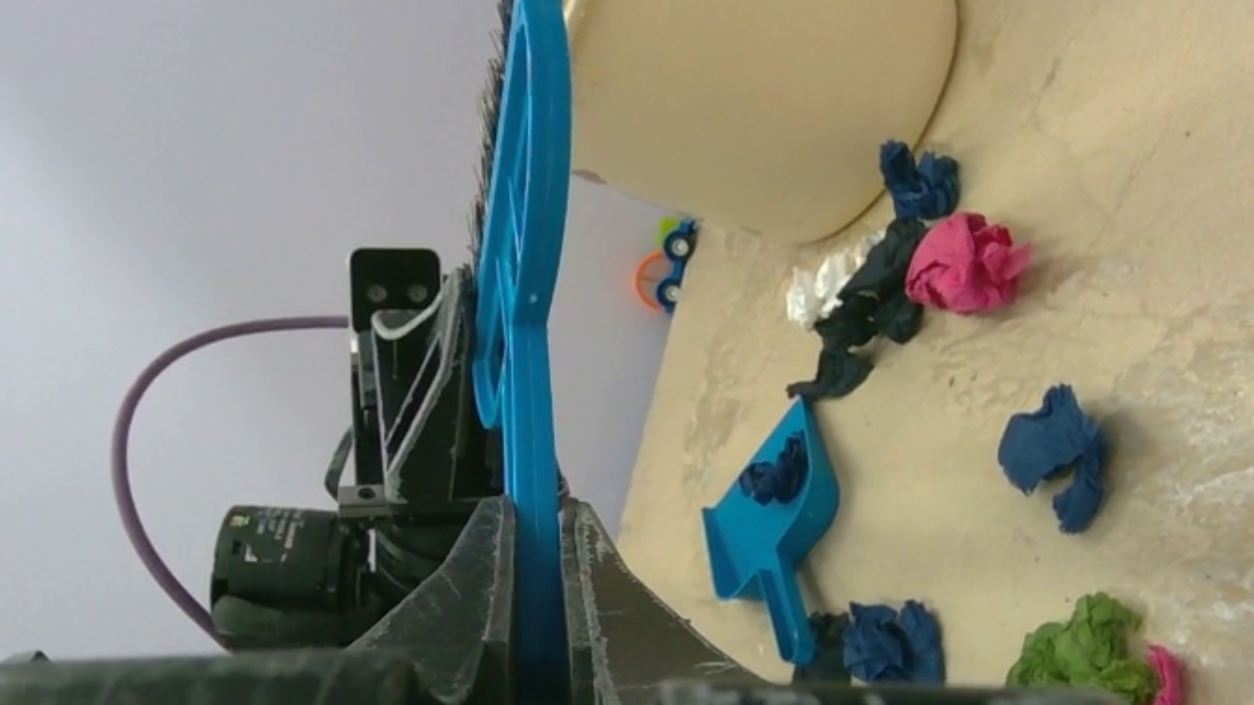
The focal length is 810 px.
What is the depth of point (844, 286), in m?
0.477
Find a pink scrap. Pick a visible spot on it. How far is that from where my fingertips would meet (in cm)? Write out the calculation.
Where the fingertips would meet: pixel (540, 565), depth ≈ 14.8 cm
Pink scrap: pixel (967, 265), depth ≈ 37.2 cm
Ahead = object depth − fingertip depth = 37.2 − 14.8 = 22.4 cm
Right of the fingertips ≈ 19.5 cm
Down from the fingertips ≈ -9.8 cm
Total distance = √(ahead² + right² + down²) = √(22.4² + 19.5² + (-9.8)²) = 31.3 cm
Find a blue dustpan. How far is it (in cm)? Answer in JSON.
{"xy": [758, 564], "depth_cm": 52.5}
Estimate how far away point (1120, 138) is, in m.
0.356
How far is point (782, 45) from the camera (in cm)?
45.8
